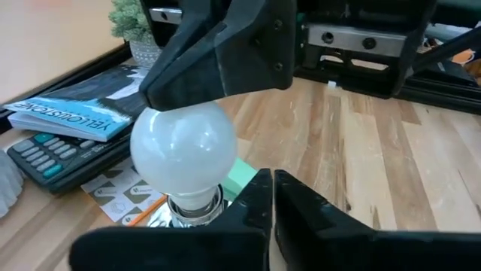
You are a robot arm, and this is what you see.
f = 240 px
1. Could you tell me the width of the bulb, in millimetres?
53
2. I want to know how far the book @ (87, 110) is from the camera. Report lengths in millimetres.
312
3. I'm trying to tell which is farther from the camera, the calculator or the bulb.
calculator
